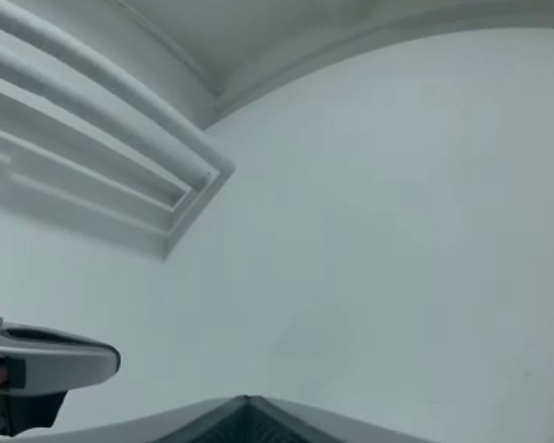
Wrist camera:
Q: Estimate the distance that separates the spot at [116, 347] and the spot at [118, 324]. Give it in inches. Tell me briefly.
A: Around 4.6 inches, point to point.
Q: Estimate the distance that separates the spot at [41, 180] and the spot at [280, 290]. Give it in inches. Tell me briefly.
A: Around 47.7 inches, point to point.
Q: Estimate the distance that separates the spot at [245, 95] and the spot at [65, 288]. Give it in inches. Tell me briefly.
A: Around 69.4 inches, point to point.
Q: which one is more distant the spot at [245, 95] or the spot at [118, 324]
Tell me briefly.
A: That's the spot at [245, 95].
Q: Work out how far the spot at [41, 180] is from the camera's viewpoint. Give it in inches. Tell me briefly.
A: Its depth is about 31.5 inches.
Q: depth from camera for the spot at [45, 321]
Give it in inches. Tell me briefly.
A: Estimated at 25.0 inches.
Q: Tell me the distance between the camera and the spot at [65, 288]. Give it in inches. Tell me briefly.
A: That's 29.9 inches.
Q: Give me the range from the camera to the spot at [116, 347]. Give it in inches. Tell me briefly.
A: The depth is 33.7 inches.
